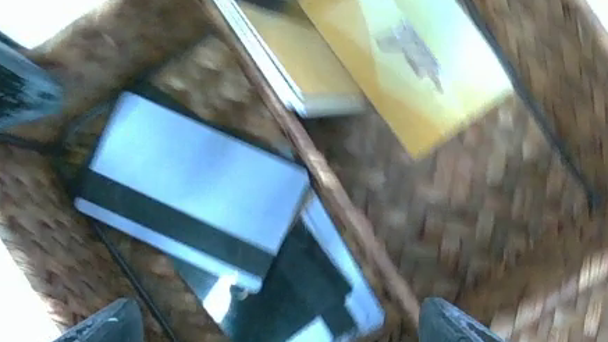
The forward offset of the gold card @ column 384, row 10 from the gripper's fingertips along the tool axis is 157 millimeters.
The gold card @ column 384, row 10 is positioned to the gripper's right.
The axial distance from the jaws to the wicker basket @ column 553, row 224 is 85 millimeters.
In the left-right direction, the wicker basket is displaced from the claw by 113 millimeters right.
